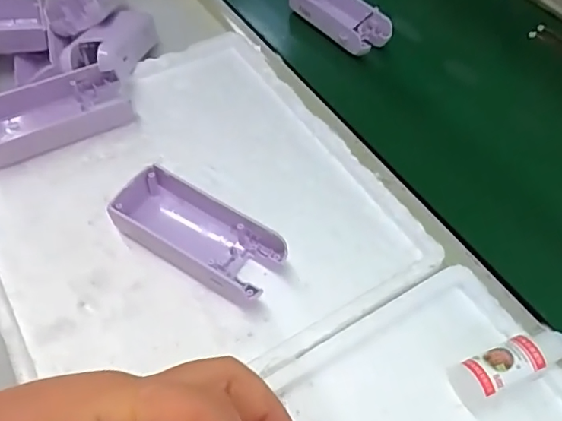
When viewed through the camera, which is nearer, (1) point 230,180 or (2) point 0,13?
(1) point 230,180

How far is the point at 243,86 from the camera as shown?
0.427 meters

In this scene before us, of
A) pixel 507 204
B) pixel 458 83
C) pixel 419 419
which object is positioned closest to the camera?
pixel 419 419

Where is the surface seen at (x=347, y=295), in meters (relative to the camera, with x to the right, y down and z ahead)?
(0.040, 0.051, 0.316)

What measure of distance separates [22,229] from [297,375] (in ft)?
0.676

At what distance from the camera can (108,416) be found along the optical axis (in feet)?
0.566

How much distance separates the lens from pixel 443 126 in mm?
453

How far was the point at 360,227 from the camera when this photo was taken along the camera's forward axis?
0.354m

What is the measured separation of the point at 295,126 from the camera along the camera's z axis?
40.0 centimetres

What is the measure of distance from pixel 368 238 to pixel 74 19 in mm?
297

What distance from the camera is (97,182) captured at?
1.214 ft

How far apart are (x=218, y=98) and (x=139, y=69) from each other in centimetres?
7.0

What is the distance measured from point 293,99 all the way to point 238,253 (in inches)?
5.77

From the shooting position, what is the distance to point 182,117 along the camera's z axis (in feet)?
1.357

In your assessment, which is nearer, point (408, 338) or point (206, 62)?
point (408, 338)

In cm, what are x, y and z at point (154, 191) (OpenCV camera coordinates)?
(-8.5, -1.3, 35.0)

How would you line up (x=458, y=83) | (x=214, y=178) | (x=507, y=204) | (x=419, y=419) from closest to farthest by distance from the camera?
(x=419, y=419)
(x=214, y=178)
(x=507, y=204)
(x=458, y=83)

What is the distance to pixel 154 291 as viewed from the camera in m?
0.319

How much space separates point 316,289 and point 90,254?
14.5cm

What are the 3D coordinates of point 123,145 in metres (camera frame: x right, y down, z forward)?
(-0.117, -0.048, 0.389)

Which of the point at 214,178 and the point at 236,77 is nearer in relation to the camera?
the point at 214,178

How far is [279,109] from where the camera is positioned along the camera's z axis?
0.409 meters

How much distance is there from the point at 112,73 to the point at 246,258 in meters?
0.184
